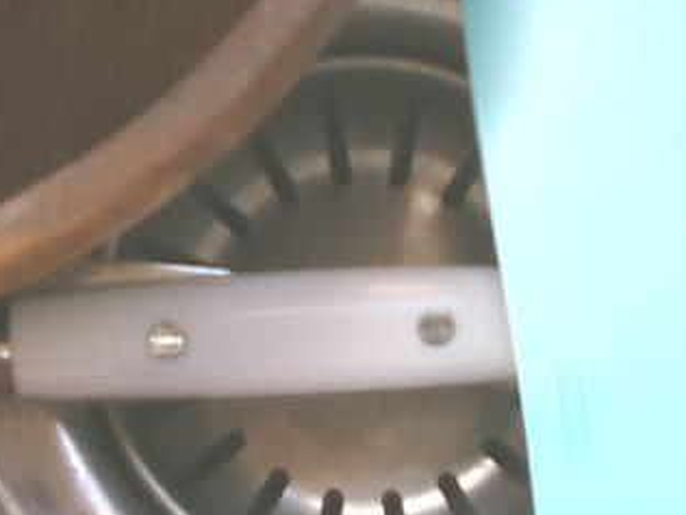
Depth of the white-handled utensil @ (261, 331) from the viewer? Use inches.

6.6

point (44, 201) further from lens than point (380, 246)

no

Depth estimate for point (250, 233), please. Use inches.

7.7

Point (383, 290): less than 3 inches from camera?

no

Please report the distance between the lens and point (372, 216). Use inches.

7.7

Estimate the distance between the camera and point (113, 168). Use inches.

5.1

Distance from the white-handled utensil @ (261, 331) to point (372, 216)? Use inches.

1.4

What's the straight distance from point (383, 290) over to point (44, 201)? Use inches.

2.1

